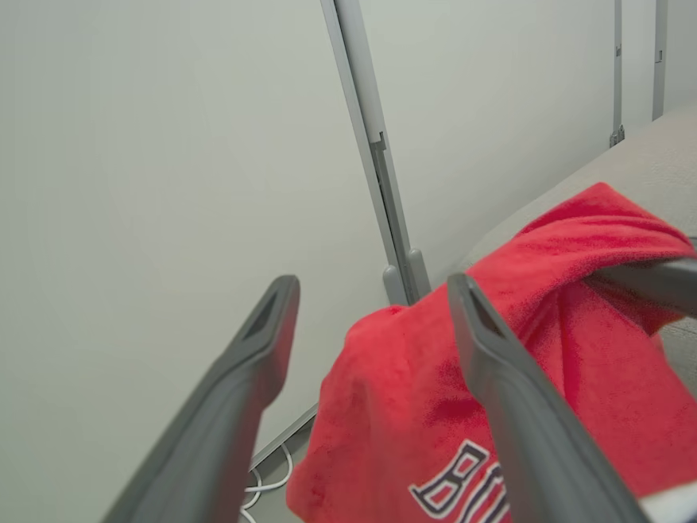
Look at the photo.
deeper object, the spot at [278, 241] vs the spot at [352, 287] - the spot at [352, 287]
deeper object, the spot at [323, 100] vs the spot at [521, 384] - the spot at [323, 100]
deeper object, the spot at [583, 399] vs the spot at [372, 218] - the spot at [372, 218]
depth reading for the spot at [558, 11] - 95.4 centimeters
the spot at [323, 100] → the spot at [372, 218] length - 23.3 centimeters
